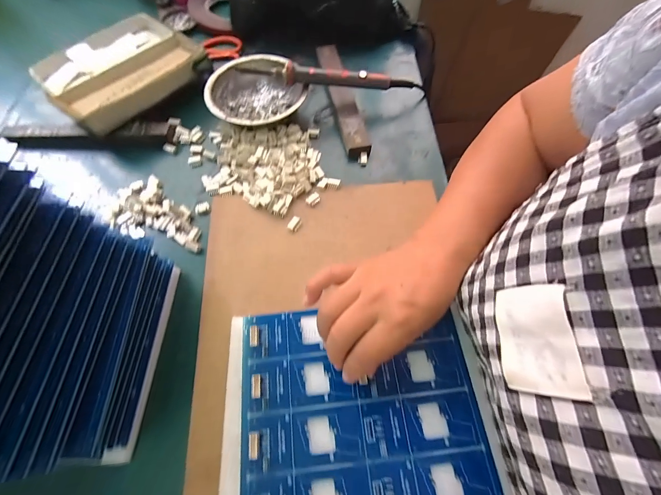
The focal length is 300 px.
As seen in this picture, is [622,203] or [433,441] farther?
[433,441]

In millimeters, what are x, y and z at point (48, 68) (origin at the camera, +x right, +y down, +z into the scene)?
(-406, -259, 427)

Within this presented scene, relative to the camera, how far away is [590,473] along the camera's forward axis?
0.14 metres

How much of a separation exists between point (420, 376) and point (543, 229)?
0.495ft

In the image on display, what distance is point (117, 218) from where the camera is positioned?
1.090 feet

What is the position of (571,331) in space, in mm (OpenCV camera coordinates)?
(124, 43, 154)

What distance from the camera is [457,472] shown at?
0.733 feet

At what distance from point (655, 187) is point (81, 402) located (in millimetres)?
357

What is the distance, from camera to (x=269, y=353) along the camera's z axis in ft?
0.86

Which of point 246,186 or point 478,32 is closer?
point 246,186

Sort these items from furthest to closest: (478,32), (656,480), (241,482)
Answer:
(478,32), (241,482), (656,480)

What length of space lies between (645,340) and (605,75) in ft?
0.54

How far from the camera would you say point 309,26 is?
1.505ft

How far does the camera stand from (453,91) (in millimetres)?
837

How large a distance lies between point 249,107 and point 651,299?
42.3 centimetres

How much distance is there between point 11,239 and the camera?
177 millimetres

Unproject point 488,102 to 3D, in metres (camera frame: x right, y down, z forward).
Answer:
(0.450, -0.414, 0.846)

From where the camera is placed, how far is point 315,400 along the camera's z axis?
24.5cm

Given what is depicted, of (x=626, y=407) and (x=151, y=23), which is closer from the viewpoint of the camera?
(x=626, y=407)

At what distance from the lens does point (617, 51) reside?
0.19 m

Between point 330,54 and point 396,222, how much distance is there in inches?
11.79

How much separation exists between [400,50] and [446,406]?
1.644 ft

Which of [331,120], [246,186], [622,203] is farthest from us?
[331,120]
